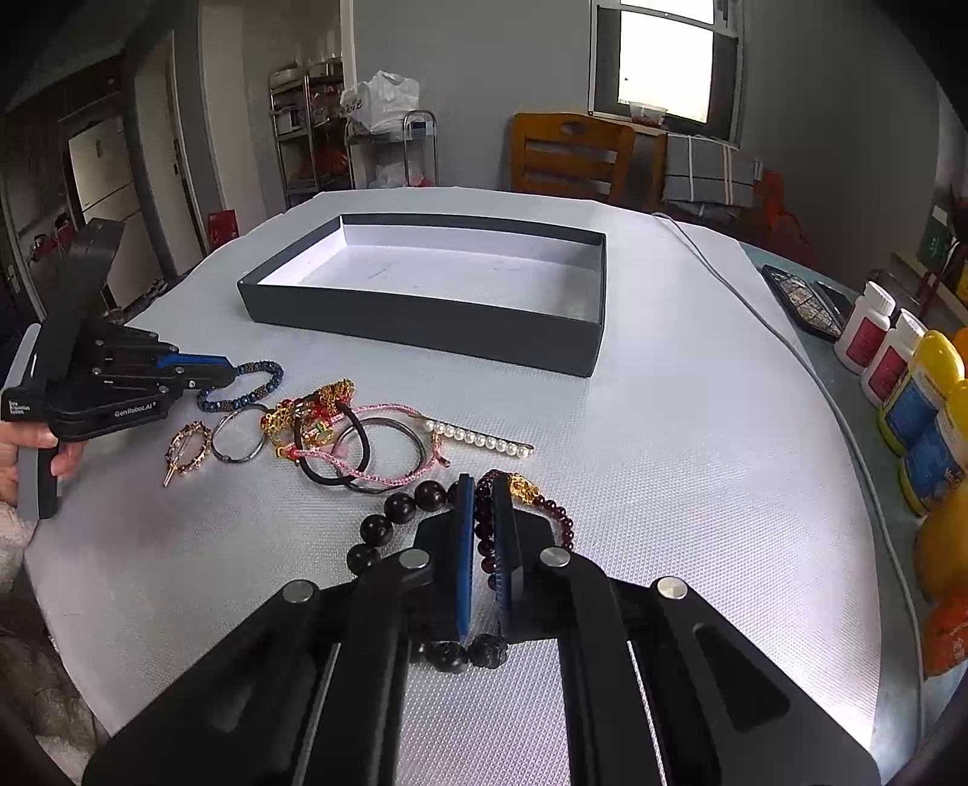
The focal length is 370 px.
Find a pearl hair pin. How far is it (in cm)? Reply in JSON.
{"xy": [435, 427], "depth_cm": 19.3}
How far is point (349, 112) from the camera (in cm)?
94.5
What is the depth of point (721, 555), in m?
0.14
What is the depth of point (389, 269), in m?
0.34
